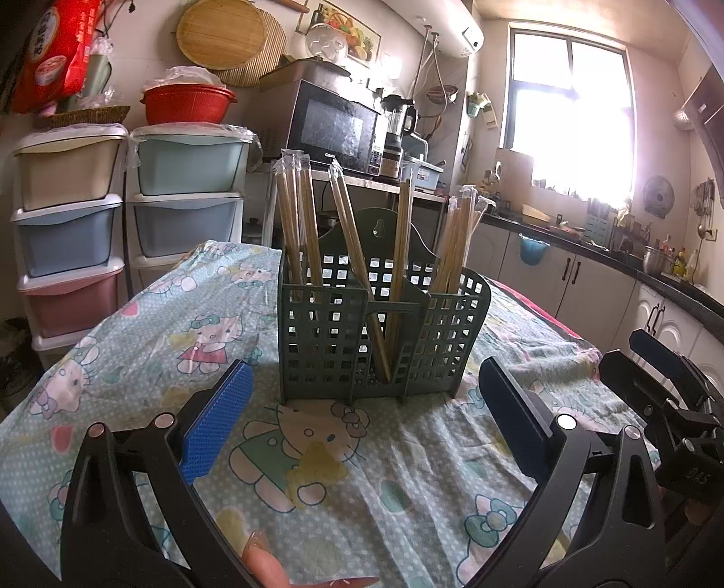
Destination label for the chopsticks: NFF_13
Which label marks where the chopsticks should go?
The chopsticks should go to the spot labelled NFF_13.

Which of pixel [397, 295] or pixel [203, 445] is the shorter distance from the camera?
pixel [203, 445]

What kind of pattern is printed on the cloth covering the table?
Cartoon cats and small dots

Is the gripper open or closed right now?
The gripper is open.

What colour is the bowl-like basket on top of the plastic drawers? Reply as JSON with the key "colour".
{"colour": "red"}

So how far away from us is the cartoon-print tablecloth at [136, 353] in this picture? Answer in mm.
215

